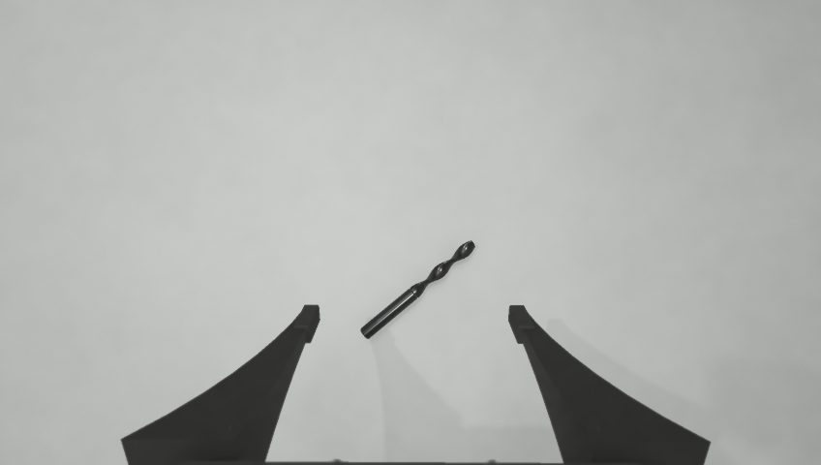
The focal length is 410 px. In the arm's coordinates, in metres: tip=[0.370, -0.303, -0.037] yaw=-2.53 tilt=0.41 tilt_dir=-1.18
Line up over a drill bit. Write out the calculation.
Drill bit: at (414, 292)
Spot straight below the gripper: (406, 302)
Error right in the image ~ 0.005 m
Error up in the image ~ 0.005 m
Image right, in the arm's axes = (cos(yaw), sin(yaw)) = (cos(-2.53), sin(-2.53)) = (-0.819, -0.574)
Image up, in the arm's axes = (-sin(yaw), cos(yaw)) = (0.574, -0.819)
Move = error right * image right + error up * image up = 0.005 * (-0.819, -0.574) + 0.005 * (0.574, -0.819) = (-0.001, -0.007) m
Target = tip + move = (0.370, -0.303) + (-0.001, -0.007) = (0.369, -0.310) m
Distance to move = sqrt((-0.001)**2 + (-0.007)**2) = 0.007 m
Lined up before the move (within 0.02 m)? 0.007 < 0.02, so yes
